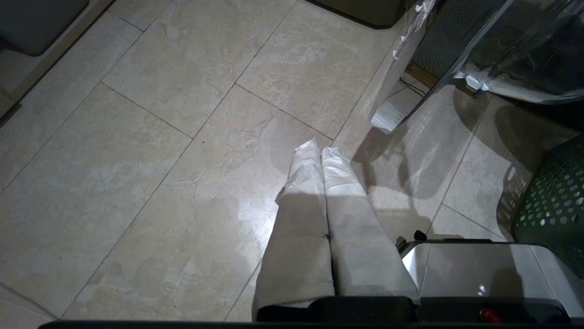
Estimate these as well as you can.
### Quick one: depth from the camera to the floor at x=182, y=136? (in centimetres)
81.8 centimetres

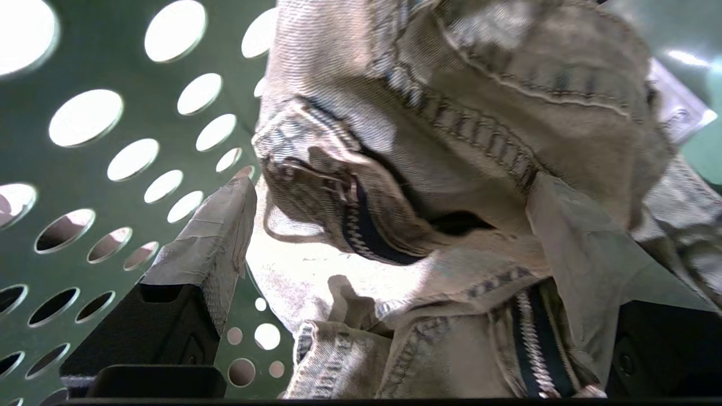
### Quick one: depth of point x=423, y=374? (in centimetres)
18.0 centimetres

